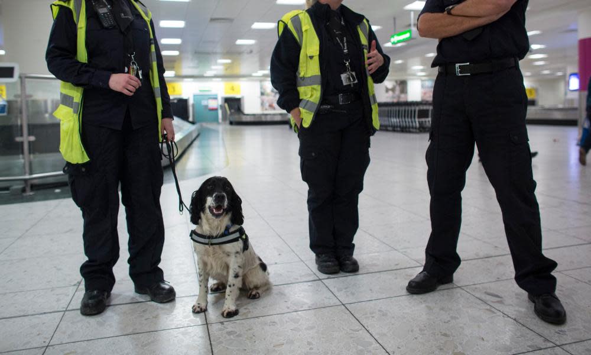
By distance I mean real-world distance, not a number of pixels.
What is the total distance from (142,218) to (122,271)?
67 cm

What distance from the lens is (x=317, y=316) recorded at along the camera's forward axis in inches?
88.9

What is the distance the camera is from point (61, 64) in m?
2.25

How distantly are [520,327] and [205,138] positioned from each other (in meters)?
16.4

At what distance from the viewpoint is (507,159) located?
7.25 feet

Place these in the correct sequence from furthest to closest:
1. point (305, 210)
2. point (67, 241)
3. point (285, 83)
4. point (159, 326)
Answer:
point (305, 210) → point (67, 241) → point (285, 83) → point (159, 326)

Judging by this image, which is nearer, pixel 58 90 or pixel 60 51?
pixel 60 51

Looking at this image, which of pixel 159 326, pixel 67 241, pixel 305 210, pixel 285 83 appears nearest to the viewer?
pixel 159 326

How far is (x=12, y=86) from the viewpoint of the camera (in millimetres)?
6434

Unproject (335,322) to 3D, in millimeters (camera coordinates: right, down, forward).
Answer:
(189, 685, 2189)

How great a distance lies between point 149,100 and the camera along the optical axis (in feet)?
8.23

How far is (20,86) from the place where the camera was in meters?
6.34

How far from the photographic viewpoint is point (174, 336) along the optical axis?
2.08 metres

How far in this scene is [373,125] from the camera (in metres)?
2.85

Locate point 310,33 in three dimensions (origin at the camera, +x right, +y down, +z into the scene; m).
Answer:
(0.09, -0.85, 2.72)

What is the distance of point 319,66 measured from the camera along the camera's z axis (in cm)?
272

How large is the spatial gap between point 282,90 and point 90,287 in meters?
1.52

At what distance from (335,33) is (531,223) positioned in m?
1.52

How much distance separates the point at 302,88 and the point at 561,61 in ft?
114

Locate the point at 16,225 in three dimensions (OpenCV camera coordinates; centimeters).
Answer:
(-261, 45, 432)

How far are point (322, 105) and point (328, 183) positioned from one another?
48 centimetres

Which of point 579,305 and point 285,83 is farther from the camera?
point 285,83

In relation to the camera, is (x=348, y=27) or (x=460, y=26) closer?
(x=460, y=26)
